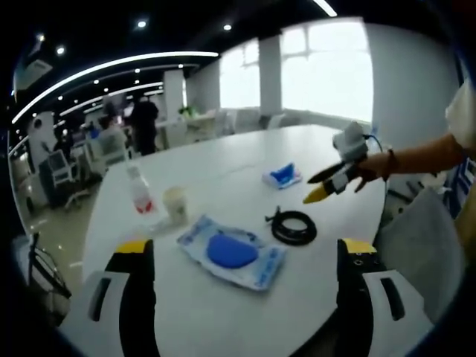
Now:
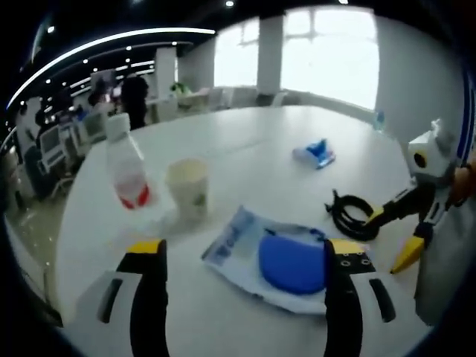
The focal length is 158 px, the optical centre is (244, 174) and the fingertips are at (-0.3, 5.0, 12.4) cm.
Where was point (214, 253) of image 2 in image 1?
[184, 239]
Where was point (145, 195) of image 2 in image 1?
[149, 206]
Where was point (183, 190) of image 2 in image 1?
[171, 203]
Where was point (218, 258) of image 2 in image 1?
[186, 242]
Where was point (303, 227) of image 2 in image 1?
[242, 231]
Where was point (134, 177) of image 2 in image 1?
[143, 196]
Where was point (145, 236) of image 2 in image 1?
[149, 230]
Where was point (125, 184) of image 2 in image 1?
[138, 199]
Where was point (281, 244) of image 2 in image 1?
[224, 239]
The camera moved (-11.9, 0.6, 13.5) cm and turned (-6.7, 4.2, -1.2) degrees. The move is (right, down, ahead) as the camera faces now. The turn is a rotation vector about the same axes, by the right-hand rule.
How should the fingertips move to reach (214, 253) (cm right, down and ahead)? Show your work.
In image 1: (184, 239)
Lens distortion: too large to triangulate
Depth ≈ 17.3 cm
Right of the camera ≈ -3.7 cm
Down from the camera ≈ 9.7 cm
From the fingertips = (right, down, depth) - fingertips = (-3.7, 9.7, 17.3) - (-0.3, 5.0, 12.4) = (-3.4, 4.7, 4.9) cm
If I closed now, would that point be between the fingertips? no
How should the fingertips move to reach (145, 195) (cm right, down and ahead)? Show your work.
In image 1: (149, 206)
Lens distortion: too large to triangulate
Depth ≈ 16.6 cm
Right of the camera ≈ -12.2 cm
Down from the camera ≈ 2.6 cm
From the fingertips = (right, down, depth) - fingertips = (-12.2, 2.6, 16.6) - (-0.3, 5.0, 12.4) = (-11.9, -2.4, 4.2) cm
If I closed now, would that point be between the fingertips? no
